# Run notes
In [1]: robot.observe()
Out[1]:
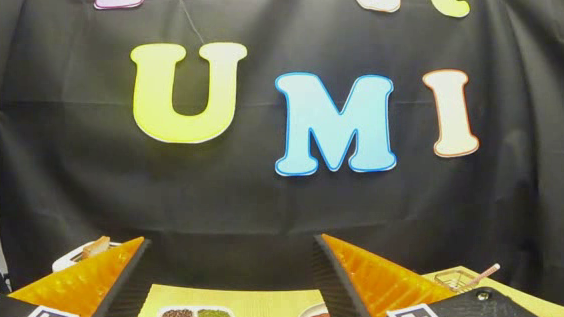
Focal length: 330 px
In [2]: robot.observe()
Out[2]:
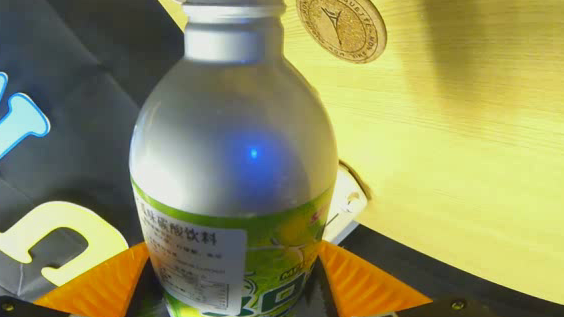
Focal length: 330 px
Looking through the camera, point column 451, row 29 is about 20.6 cm away.
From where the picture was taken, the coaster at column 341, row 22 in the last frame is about 27.4 cm away.
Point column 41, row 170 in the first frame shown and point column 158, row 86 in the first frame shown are 43.1 cm apart.
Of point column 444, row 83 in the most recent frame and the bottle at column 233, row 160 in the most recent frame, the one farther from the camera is point column 444, row 83 in the most recent frame.
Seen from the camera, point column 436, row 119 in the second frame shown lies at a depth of 31.0 cm.
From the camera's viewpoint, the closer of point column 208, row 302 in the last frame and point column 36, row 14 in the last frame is point column 208, row 302 in the last frame.
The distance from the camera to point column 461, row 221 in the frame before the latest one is 84.5 cm.
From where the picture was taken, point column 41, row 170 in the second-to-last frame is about 72.1 cm away.
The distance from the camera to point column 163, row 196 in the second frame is 8.0 cm.
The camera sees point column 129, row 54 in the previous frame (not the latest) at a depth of 77.0 cm.
